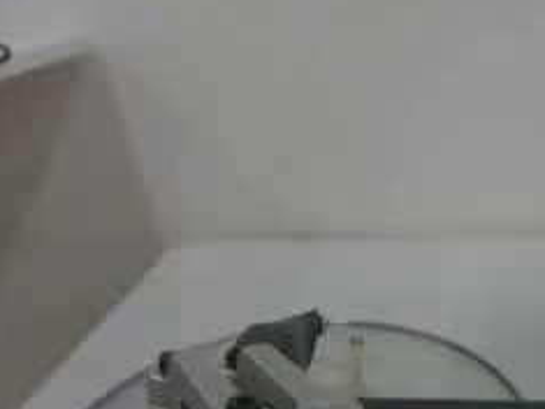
What's the camera-distance offset of the point at column 133, row 82 beyond the point at column 388, row 291?
1. 10.2 cm 2. 19.5 cm
Answer:
1.
Is the point at column 223, row 84 nearer the camera than the point at column 409, row 300, or is it the reverse?
1. the point at column 223, row 84 2. the point at column 409, row 300
Answer:
2.
Let me know the depth of the point at column 325, row 138.
1. 49.3 cm 2. 33.9 cm 3. 71.7 cm
Answer:
3.
how far away is the point at column 527, row 3 from the camera in this shot
1. 30.2 cm 2. 63.5 cm 3. 14.4 cm
Answer:
2.
please estimate depth for the point at column 335, row 49
1. 147.9 cm 2. 69.0 cm 3. 32.2 cm 4. 317.2 cm
Answer:
2.
